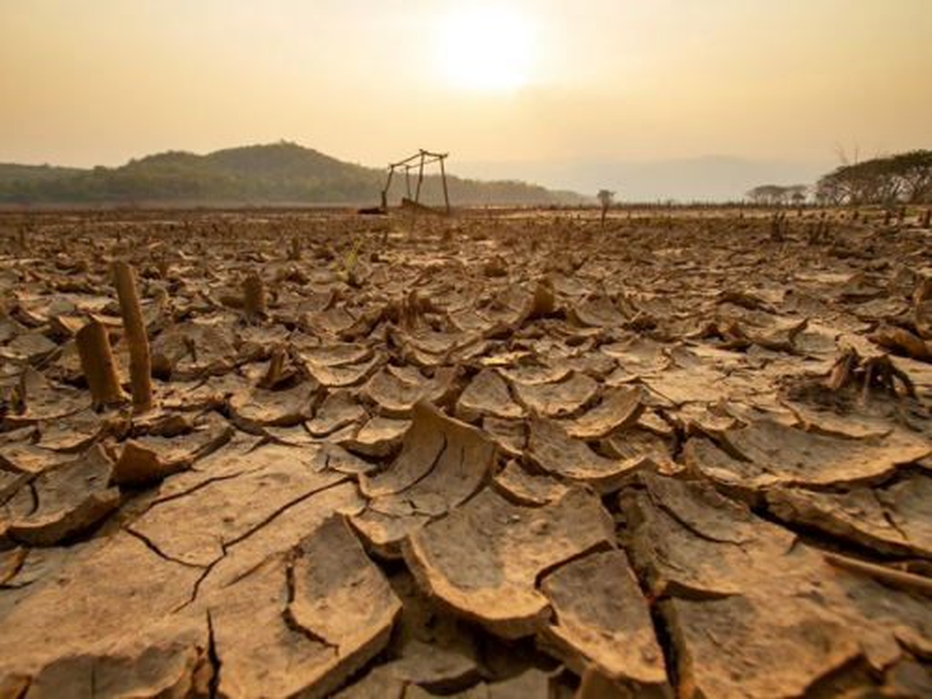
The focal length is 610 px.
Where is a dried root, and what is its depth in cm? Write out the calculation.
Position in the image: (867, 375)
Opposite edges: (832, 370), (912, 383)
Size in pixels = √((912 - 832)² + (383 - 370)²) = 81 px
Actual size ≈ 13.0 cm
Distance from the camera = focal length × actual size / size in pixels = 610 × 13.0 / 81 = 97.9 cm
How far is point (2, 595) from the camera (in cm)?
63.1
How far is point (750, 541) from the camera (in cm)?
64.9
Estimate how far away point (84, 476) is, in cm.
80.2
